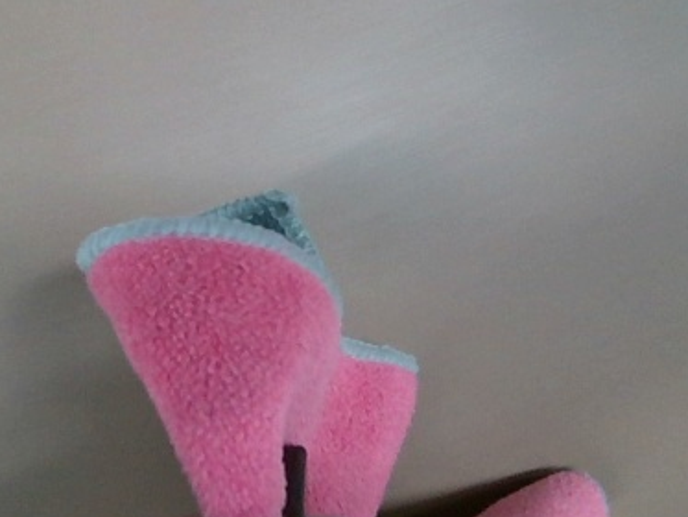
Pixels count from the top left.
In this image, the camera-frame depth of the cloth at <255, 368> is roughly 0.131 m.
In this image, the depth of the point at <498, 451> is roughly 0.239 m.
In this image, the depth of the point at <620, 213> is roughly 0.239 m.
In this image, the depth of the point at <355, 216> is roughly 0.225 m.
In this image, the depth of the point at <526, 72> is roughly 0.230 m.
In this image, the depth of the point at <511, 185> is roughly 0.232 m.
